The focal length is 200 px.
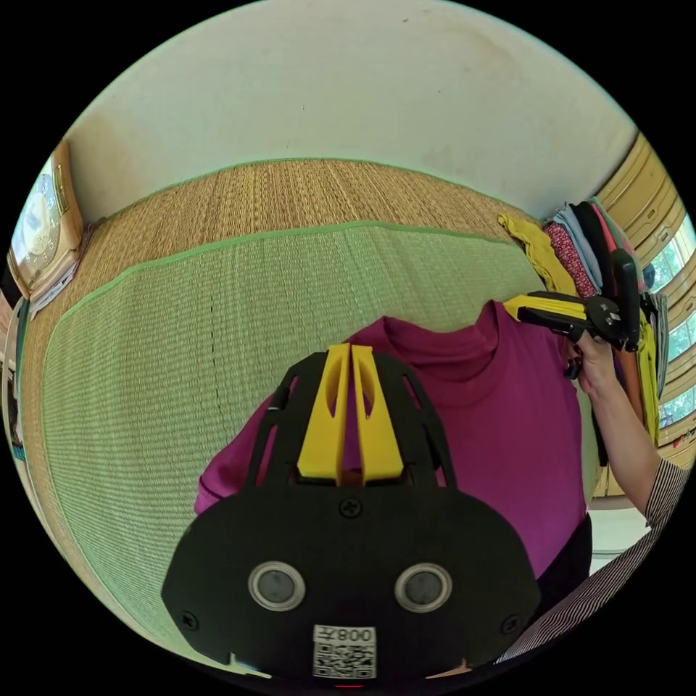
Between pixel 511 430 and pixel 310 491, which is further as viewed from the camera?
pixel 511 430

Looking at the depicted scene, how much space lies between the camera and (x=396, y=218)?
336 mm

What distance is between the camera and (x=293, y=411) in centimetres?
8.2

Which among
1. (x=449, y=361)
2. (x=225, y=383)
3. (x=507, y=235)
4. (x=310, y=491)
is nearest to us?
(x=310, y=491)

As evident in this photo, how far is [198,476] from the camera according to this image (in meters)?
0.157

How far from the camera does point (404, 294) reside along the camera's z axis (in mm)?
276

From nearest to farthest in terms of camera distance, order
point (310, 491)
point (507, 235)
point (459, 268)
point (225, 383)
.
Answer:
1. point (310, 491)
2. point (225, 383)
3. point (459, 268)
4. point (507, 235)

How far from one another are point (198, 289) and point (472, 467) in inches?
16.75

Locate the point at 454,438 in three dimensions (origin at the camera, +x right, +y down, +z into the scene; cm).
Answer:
(12.8, 10.3, 21.8)

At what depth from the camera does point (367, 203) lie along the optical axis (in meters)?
0.330

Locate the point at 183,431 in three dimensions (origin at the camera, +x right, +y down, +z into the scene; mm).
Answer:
(-181, 84, 168)

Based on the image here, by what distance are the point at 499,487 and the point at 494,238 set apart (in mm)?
568

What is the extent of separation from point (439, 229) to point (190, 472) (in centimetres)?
56.2

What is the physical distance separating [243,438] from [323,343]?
0.131 m

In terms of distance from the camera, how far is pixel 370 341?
8.78 inches

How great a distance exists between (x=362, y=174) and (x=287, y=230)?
0.928 feet

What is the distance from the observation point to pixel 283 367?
0.700 ft

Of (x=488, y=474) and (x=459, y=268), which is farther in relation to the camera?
(x=459, y=268)

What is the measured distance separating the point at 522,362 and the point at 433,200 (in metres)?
0.423

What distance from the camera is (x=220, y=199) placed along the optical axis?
0.269 metres

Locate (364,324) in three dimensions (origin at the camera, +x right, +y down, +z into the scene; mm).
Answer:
(17, -36, 249)

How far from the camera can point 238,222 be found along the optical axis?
10.25 inches

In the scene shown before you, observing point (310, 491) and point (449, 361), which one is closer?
point (310, 491)
